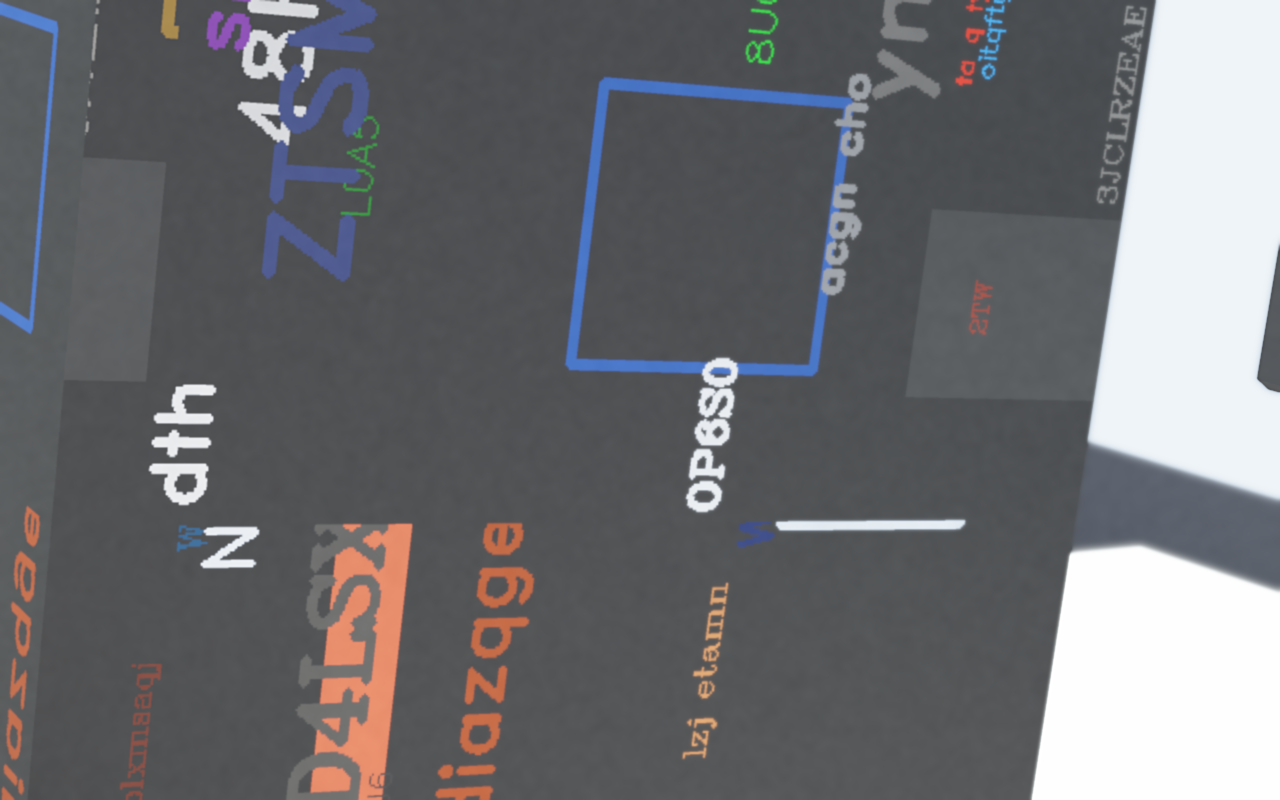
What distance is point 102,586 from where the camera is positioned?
0.36 metres

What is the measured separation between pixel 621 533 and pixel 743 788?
0.155ft

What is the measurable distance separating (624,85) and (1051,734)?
28.0 centimetres

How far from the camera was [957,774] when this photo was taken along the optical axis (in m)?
0.43

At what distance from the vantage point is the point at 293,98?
35.7cm

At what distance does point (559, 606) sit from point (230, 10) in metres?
0.10

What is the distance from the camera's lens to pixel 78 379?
351 mm

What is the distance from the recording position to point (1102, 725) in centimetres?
62.9

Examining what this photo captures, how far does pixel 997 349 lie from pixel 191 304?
5.03 inches

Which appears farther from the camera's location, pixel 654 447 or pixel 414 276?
pixel 654 447

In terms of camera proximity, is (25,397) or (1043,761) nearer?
(25,397)

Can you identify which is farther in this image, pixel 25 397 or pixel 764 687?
pixel 764 687

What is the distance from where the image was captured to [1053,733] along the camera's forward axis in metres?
0.62

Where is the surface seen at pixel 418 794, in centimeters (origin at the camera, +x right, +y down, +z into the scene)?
(-3.1, 5.5, 38.8)

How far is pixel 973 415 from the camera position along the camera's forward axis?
0.42m

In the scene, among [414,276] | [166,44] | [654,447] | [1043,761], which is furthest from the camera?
[1043,761]

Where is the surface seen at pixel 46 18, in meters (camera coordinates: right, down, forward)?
(-0.076, -0.049, 0.359)

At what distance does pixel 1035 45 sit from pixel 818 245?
0.149 ft

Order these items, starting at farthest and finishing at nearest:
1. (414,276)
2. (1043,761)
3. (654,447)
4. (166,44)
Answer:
(1043,761)
(654,447)
(414,276)
(166,44)

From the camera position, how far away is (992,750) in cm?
43.7

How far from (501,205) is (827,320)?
2.21 inches

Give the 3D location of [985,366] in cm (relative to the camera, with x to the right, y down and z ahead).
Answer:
(5.2, -0.5, 42.0)

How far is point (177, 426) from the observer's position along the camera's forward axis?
359 millimetres
